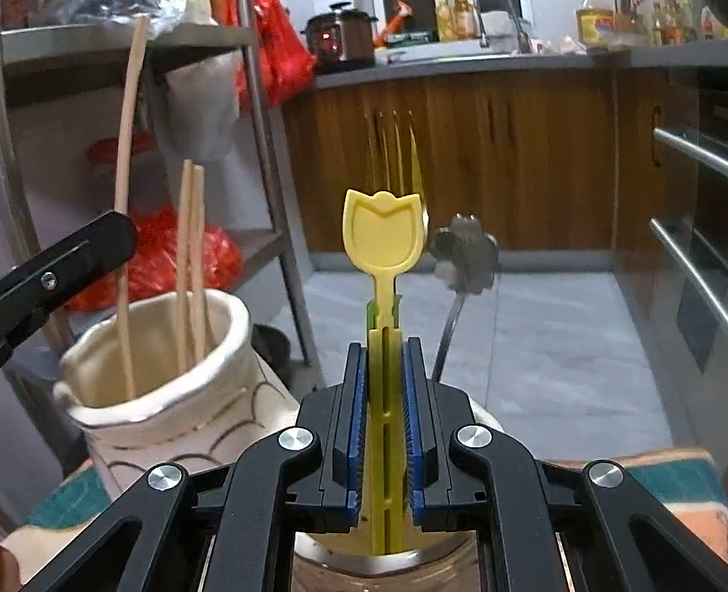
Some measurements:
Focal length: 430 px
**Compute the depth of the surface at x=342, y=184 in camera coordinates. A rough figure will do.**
1576 mm

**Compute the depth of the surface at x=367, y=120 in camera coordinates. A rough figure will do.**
1424 mm

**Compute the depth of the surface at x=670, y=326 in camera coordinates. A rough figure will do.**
793 mm

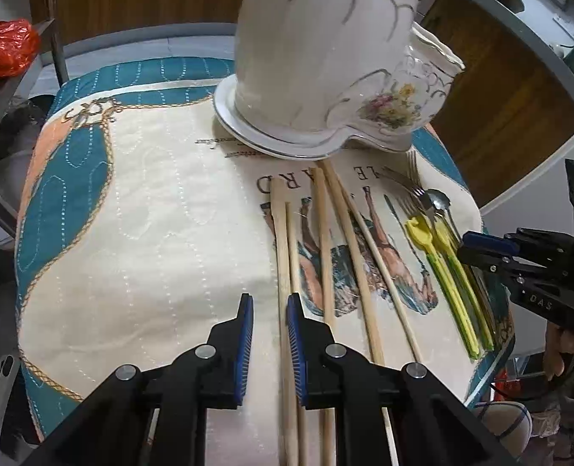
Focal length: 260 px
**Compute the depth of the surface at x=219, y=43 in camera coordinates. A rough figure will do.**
1138 mm

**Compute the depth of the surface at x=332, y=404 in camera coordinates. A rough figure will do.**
63 mm

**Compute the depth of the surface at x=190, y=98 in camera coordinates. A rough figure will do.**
173 mm

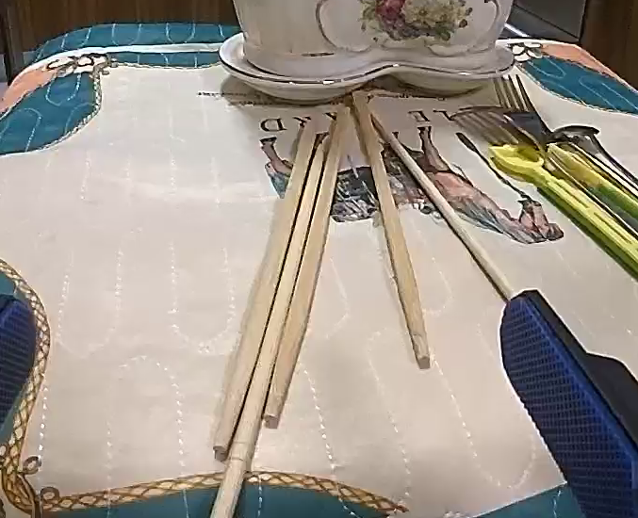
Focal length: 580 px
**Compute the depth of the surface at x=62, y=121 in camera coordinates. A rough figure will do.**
287 mm

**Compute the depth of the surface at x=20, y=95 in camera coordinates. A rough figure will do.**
312 mm

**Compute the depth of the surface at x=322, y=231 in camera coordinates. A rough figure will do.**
227 mm

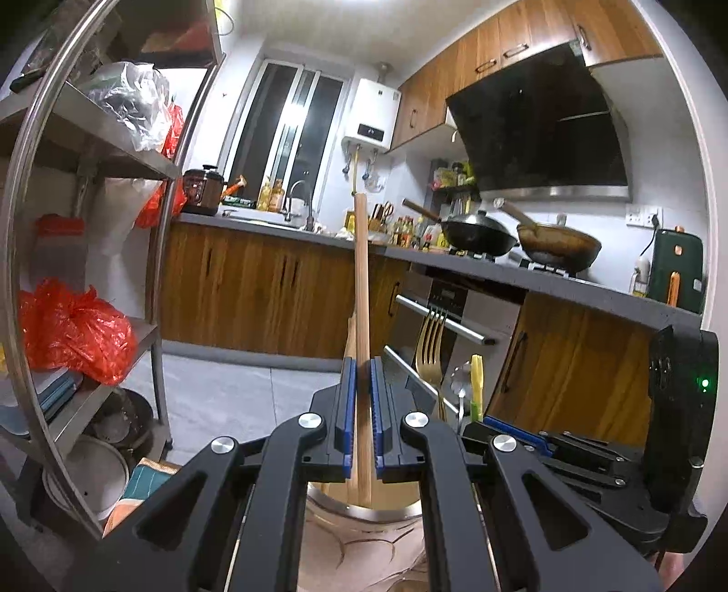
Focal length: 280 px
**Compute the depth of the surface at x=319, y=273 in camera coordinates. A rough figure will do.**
1500 mm

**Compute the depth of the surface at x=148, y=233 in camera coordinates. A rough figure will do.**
1115 mm

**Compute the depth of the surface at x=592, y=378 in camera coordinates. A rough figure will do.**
374 mm

